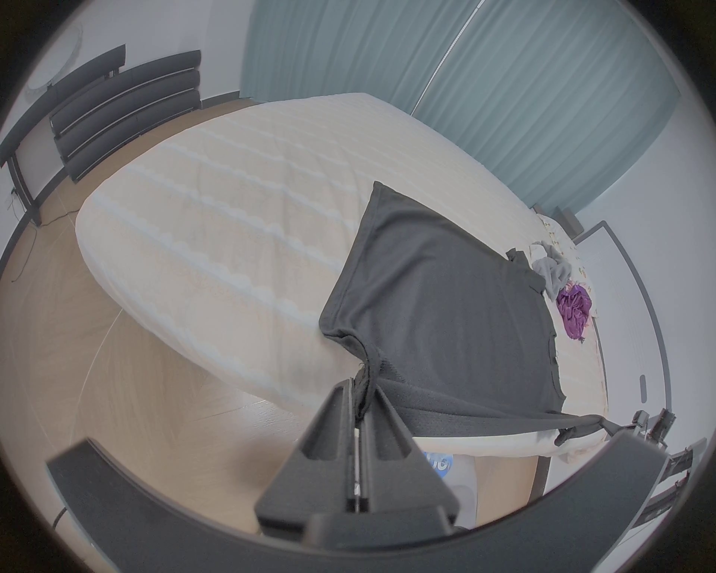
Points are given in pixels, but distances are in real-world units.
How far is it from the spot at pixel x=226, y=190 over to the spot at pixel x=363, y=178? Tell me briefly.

About 246 mm apart.

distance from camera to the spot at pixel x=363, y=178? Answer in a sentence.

I'd say 353 mm.

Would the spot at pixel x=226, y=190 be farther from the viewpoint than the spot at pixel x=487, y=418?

yes

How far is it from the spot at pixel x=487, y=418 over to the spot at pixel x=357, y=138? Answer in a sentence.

I get 647 mm.

